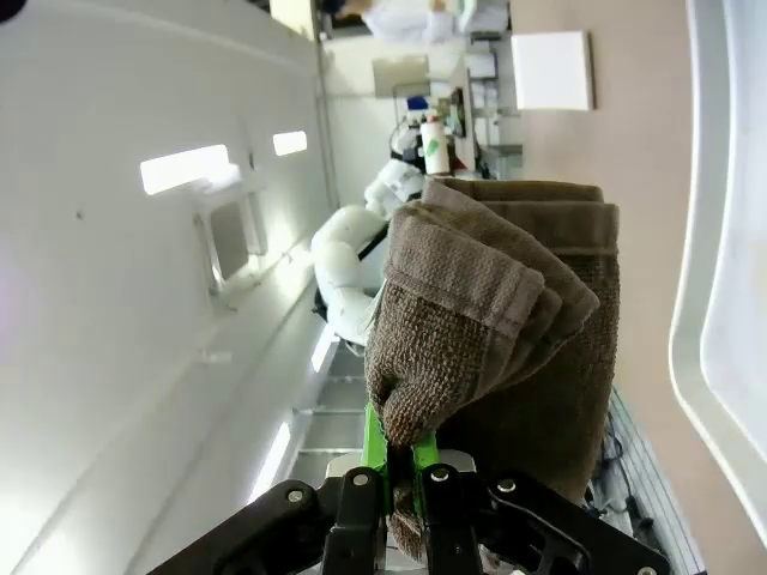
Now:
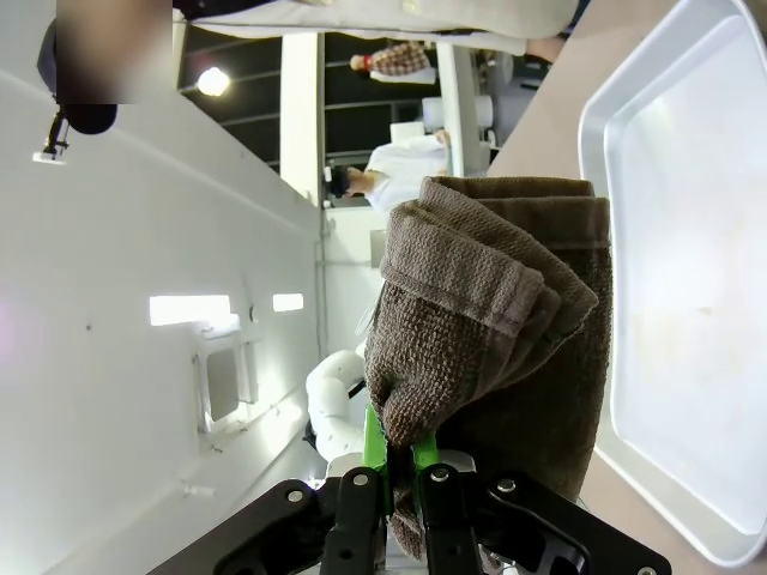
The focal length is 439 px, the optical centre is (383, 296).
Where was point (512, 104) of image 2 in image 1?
out of view
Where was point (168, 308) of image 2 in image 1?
[162, 173]
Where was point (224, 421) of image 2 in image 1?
[236, 277]
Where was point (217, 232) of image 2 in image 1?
[206, 85]
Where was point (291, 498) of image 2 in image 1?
on the gripper
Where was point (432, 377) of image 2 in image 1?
moved
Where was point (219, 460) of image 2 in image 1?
[235, 320]
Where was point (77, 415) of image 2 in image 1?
[81, 309]
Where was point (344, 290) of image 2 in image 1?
[349, 125]
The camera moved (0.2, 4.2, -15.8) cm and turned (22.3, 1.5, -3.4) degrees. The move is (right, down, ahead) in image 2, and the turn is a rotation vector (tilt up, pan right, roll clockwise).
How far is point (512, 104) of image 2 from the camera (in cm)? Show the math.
Same point in image 1: out of view, so can't triangulate
Depth ≈ 323.5 cm
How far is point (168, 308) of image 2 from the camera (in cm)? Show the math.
Same point in image 1: (162, 173)
Lens distortion: too large to triangulate
Depth ≈ 257.7 cm
